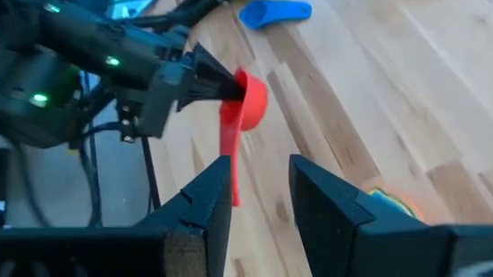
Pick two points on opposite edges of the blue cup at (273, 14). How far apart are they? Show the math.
True span ≈ 13.8 cm
Endpoints: (238, 14), (311, 14)
Span in the image = 311 - 238 = 73 px
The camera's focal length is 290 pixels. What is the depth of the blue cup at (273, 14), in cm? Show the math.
Depth = focal length · true span / span in the image = 290 · 13.8 / 73 = 54.8 cm
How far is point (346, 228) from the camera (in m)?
0.06
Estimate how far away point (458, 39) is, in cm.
35.8
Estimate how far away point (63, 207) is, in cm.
259.4
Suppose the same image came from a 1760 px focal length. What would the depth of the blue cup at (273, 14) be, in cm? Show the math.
Depth = focal length · true span / span in the image = 1760 · 13.8 / 73 = 332.7 cm
